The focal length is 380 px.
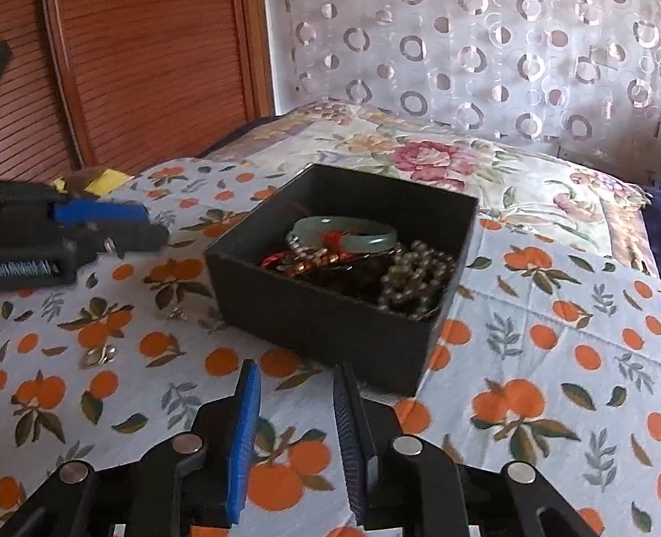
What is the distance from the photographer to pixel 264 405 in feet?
0.603

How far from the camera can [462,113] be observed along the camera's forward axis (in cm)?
184.9

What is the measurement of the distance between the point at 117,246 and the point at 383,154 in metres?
1.043

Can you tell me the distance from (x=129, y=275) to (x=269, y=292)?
0.510ft

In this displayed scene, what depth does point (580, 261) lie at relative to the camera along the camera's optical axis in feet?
0.887

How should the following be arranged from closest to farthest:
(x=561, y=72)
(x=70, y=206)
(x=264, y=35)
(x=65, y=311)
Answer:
1. (x=70, y=206)
2. (x=65, y=311)
3. (x=561, y=72)
4. (x=264, y=35)

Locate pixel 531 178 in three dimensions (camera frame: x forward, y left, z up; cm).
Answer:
(99.9, -60.9, 27.1)

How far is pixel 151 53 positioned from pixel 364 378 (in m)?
1.059

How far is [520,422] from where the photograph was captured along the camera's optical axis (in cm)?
16.9

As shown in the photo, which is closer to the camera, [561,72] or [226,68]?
[226,68]

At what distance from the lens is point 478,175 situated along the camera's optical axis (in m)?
1.005

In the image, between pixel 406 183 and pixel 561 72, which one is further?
pixel 561 72

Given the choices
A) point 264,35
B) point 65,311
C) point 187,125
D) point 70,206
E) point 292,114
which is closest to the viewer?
point 70,206

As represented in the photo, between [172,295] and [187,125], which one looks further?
[187,125]

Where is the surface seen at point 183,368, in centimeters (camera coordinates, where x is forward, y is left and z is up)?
(20.2, 8.5, -5.8)

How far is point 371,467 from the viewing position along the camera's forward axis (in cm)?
7.3

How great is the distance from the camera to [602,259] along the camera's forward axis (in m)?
0.271

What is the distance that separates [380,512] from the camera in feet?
0.211

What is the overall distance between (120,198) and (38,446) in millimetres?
309

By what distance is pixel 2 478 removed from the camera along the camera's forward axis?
0.127 m

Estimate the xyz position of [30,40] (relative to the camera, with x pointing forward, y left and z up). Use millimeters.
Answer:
(529, 662, 535)

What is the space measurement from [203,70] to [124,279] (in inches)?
41.17

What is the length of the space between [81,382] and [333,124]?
123.1cm
